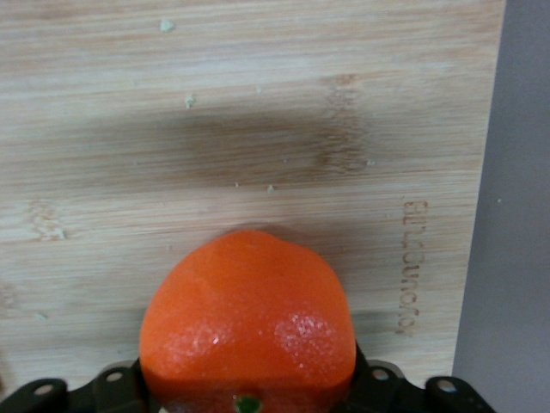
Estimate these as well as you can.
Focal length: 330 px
Which sits further from the lens, the board seen at (x=258, y=112) or the orange seen at (x=247, y=323)?
The board
What's the z-distance of the surface at (x=129, y=144) from the camera?
Roughly 125 millimeters
I'd like the distance from the camera to the surface at (x=271, y=136).
Roughly 124 millimeters
Please report the distance between the lens and the surface at (x=389, y=46).
Roughly 114 millimeters
How far does the camera sit from the surface at (x=105, y=354)?
Roughly 161 millimeters
